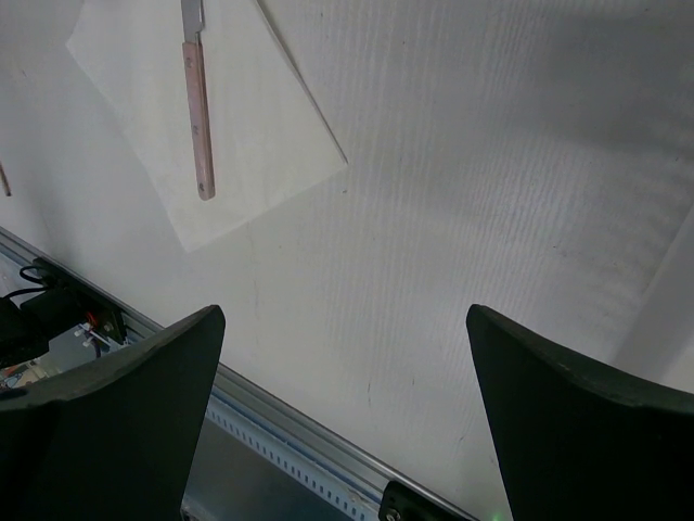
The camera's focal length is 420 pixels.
**Question:** how far between pixel (306, 318) and pixel (606, 255)
Give it in cm. A rough figure will do. Don't use digits.
**Answer:** twenty-three centimetres

**Question:** Which sits in front relative to the camera, pixel (306, 318) or pixel (423, 97)?
**Answer:** pixel (423, 97)

**Question:** Which would the camera see as farther away: pixel (606, 255) or pixel (113, 248)?
**Answer:** pixel (113, 248)

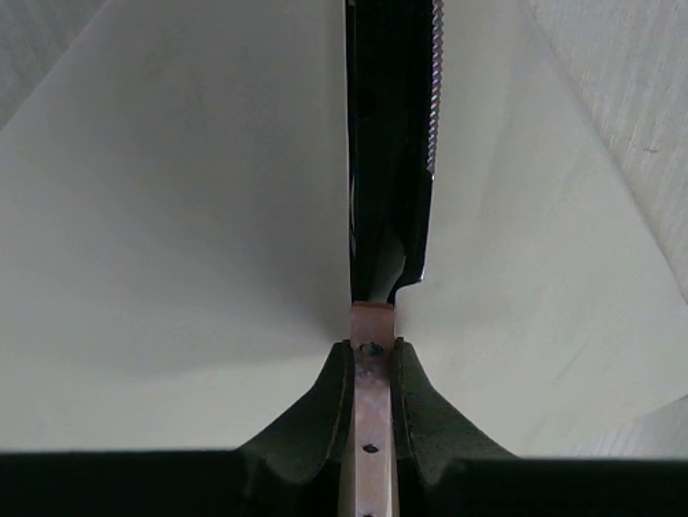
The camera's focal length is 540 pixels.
**Question:** how far between pixel (446, 33) and pixel (544, 366)
Give it in cm. A rough figure will do. Don't use digits.
**Answer:** twelve centimetres

**Question:** Which sits in front relative to the camera, pixel (437, 24) or pixel (544, 366)?
**Answer:** pixel (437, 24)

**Question:** Which would the camera see as farther away: pixel (446, 33) or pixel (81, 297)?
**Answer:** pixel (81, 297)

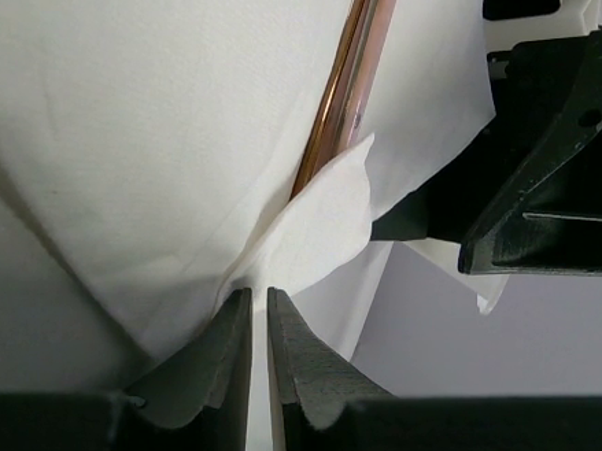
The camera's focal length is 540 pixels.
**Question:** how far between pixel (580, 335) and pixel (255, 156)
Give it in cm. A rough figure will do. Don't use digits.
**Answer:** seventy-one centimetres

**Question:** Which sits in front relative to the camera, pixel (255, 156) or pixel (582, 184)?
**Answer:** pixel (255, 156)

**Question:** Which would the camera see as farther away: pixel (580, 174) or pixel (580, 335)?
**Answer:** pixel (580, 335)

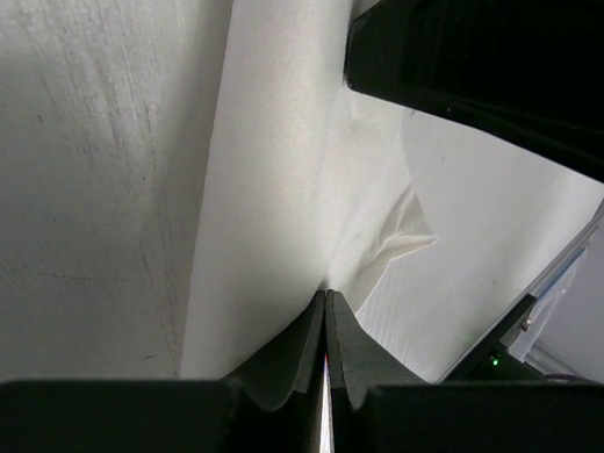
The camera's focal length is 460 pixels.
**Question:** how far between pixel (287, 77) and pixel (354, 143)
Give it in cm. A rough figure will do. Don't use digits.
**Answer:** three centimetres

**Question:** Which sits in front relative to the camera, pixel (177, 162) or pixel (354, 143)?
**Answer:** pixel (177, 162)

**Question:** Which would the camera see as farther away: pixel (263, 216) or pixel (157, 167)?
**Answer:** pixel (263, 216)

